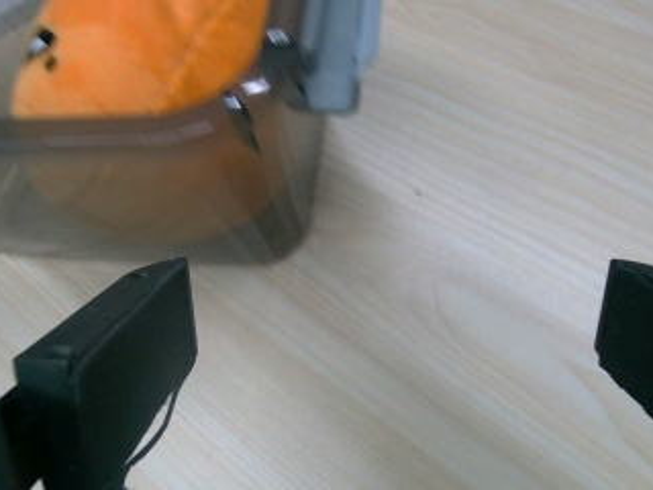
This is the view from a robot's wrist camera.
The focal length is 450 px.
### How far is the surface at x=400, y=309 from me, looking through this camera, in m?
0.221 metres

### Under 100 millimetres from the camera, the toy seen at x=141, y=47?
no

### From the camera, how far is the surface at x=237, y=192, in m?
0.159 metres

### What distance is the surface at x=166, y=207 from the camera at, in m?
0.167 metres

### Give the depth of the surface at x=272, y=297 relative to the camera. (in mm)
234 millimetres

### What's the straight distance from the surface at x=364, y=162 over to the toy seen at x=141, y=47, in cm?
12.7 centimetres

